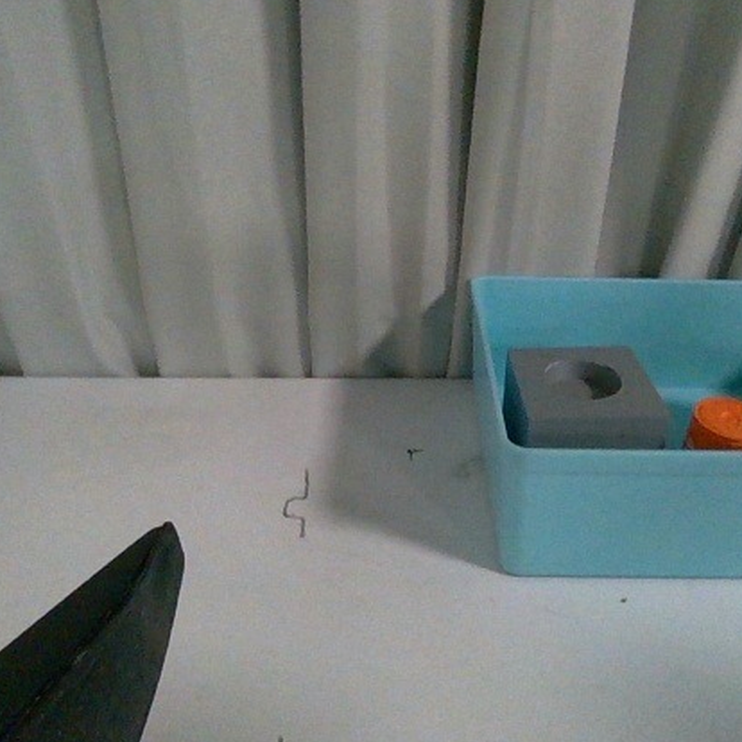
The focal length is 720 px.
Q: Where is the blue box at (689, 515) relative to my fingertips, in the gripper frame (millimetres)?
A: 161 millimeters to the right, 199 millimeters down and 236 millimeters forward
